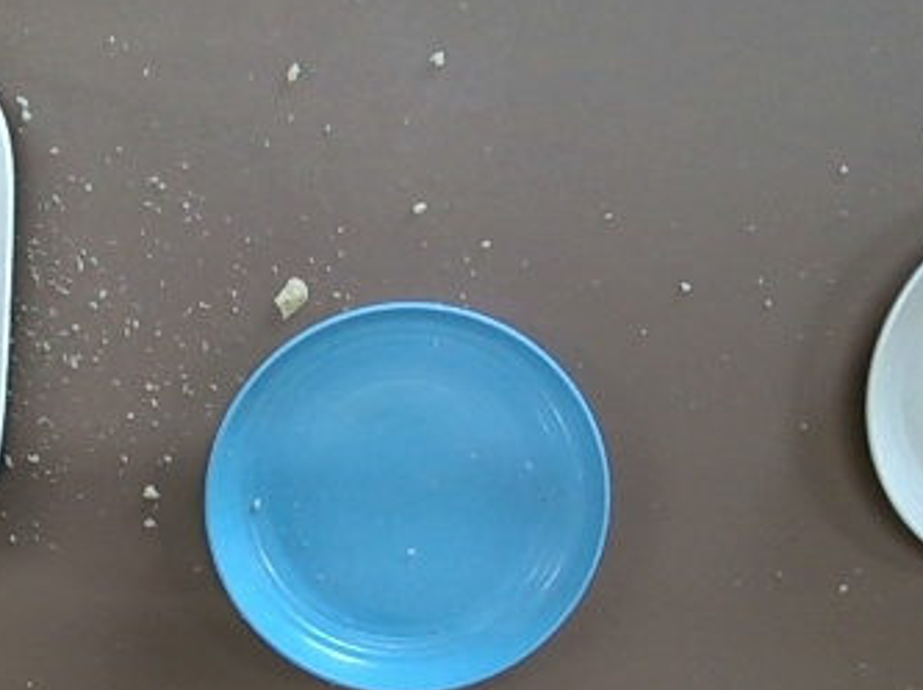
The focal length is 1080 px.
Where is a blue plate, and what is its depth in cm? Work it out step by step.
Location: (408, 472)
Endpoints: (206, 498), (608, 498)
Apparent size = 608 - 206 = 402 px
True size: about 19.7 cm
Depth = focal length * true size / apparent size = 1080 * 19.7 / 402 = 52.9 cm
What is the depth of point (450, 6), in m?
0.50
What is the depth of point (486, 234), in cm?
52.1
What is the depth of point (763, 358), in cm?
53.1
